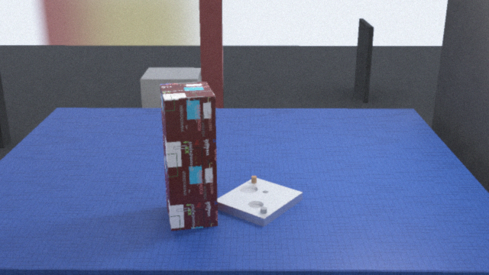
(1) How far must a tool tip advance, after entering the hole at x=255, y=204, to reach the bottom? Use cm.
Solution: 0.6 centimeters
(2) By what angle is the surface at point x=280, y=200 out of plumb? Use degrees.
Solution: 90 deg
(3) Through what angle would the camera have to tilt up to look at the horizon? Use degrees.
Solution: 21 deg
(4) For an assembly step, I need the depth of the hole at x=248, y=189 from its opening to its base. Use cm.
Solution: 0.5 centimeters
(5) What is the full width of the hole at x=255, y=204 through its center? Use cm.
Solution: 2.8 centimeters
